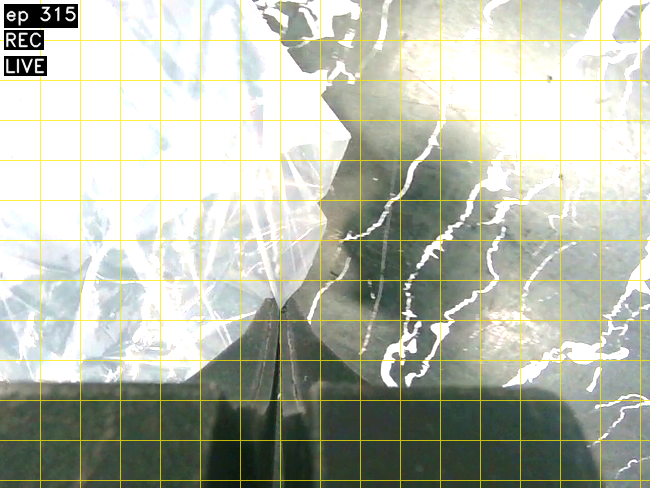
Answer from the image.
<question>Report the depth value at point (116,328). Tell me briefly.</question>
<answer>Measured from the camera, point (116,328) is 0.250 metres away.</answer>
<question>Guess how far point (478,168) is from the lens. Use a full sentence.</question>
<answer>From where the picture was taken, point (478,168) is about 0.184 metres away.</answer>
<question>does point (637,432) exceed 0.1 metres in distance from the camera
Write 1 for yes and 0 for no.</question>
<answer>1</answer>
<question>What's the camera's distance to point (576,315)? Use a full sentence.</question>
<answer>The distance from the camera to point (576,315) comes out to 0.188 metres.</answer>
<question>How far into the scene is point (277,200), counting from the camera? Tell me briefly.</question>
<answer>From the lens, point (277,200) is about 0.207 metres away.</answer>
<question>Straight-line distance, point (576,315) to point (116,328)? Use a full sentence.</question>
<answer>A straight line from point (576,315) to point (116,328) would be 0.235 metres long.</answer>
